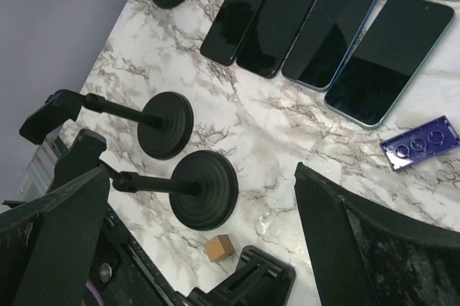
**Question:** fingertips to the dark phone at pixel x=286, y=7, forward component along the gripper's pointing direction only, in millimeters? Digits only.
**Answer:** 329

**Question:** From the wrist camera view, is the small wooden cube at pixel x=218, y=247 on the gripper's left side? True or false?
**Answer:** false

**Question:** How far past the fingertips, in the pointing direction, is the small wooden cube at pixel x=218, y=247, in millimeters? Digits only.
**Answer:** 67

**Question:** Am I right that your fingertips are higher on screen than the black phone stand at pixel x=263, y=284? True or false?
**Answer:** true

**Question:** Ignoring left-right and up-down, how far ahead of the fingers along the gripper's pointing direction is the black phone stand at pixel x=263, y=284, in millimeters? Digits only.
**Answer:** 22

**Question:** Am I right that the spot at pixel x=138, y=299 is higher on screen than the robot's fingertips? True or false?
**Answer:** false

